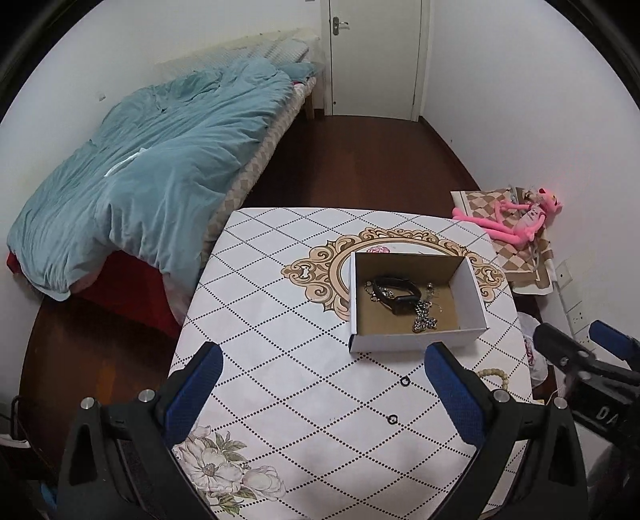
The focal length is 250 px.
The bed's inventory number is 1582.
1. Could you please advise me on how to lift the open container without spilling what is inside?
Grip it gently by its side walls and keep it level so the small items inside don't fall out.
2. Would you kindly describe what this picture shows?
A robot's gripper is over a table with a patterned white cover holding an open box of small accessories, in a room with a bed, a closed door and a pink toy near the wall.
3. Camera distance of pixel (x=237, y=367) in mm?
308mm
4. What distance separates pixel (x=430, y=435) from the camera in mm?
242mm
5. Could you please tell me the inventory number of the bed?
The bed's inventory number is 1582.
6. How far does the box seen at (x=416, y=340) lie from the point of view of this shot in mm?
276mm
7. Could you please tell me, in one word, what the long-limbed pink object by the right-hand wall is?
Toy
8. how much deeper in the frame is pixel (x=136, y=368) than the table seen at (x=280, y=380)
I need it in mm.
390mm
